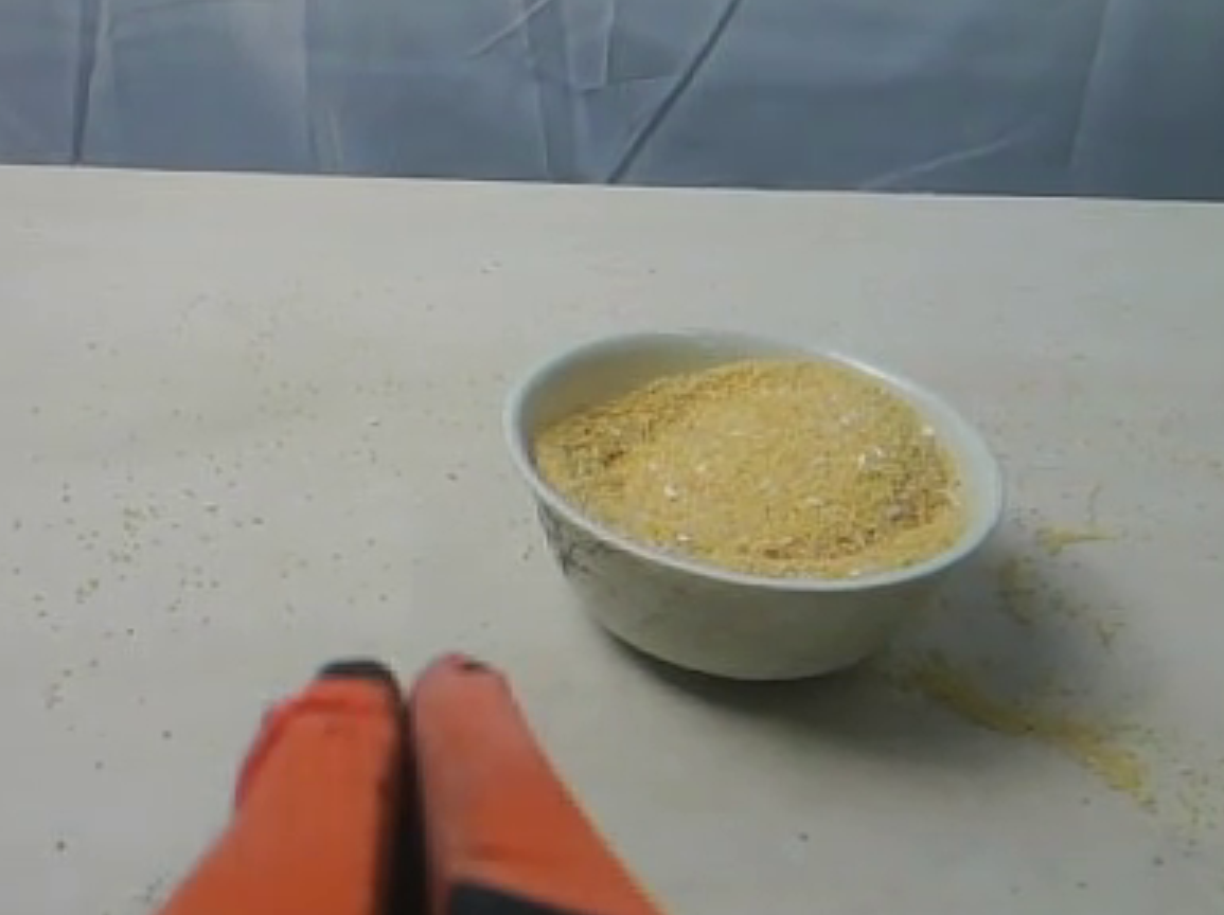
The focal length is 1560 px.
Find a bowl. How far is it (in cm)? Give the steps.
Pixel: (707, 617)
Endpoints: (538, 505), (999, 505)
Span in pixels = 999 - 538 = 461 px
Real span: about 11.4 cm
Depth = focal length * real span / span in pixels = 1560 * 11.4 / 461 = 38.6 cm
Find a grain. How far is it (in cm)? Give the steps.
Pixel: (764, 465)
Endpoints: (538, 468), (955, 468)
Span in pixels = 955 - 538 = 417 px
Real span: about 10.8 cm
Depth = focal length * real span / span in pixels = 1560 * 10.8 / 417 = 40.4 cm
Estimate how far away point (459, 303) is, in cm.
58.8
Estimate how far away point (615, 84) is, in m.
0.800
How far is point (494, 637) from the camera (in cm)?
41.9
